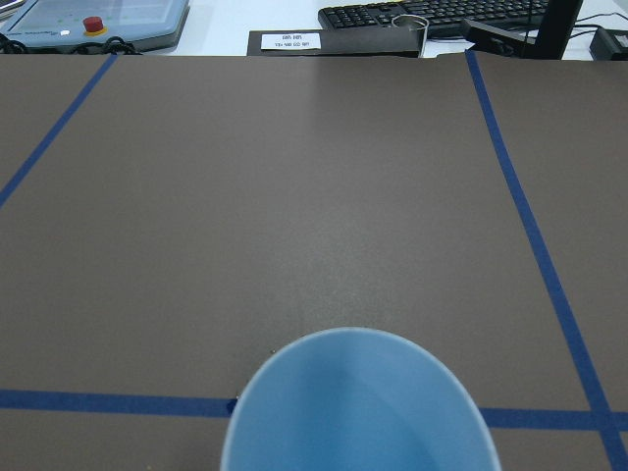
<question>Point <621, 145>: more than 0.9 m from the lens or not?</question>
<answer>nope</answer>
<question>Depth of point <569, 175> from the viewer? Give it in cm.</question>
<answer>approx. 36 cm</answer>
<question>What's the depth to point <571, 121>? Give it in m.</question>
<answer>approx. 0.41 m</answer>
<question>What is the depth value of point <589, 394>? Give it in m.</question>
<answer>approx. 0.24 m</answer>
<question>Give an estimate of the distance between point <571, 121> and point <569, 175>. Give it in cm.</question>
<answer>approx. 8 cm</answer>
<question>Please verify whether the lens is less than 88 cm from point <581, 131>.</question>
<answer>yep</answer>
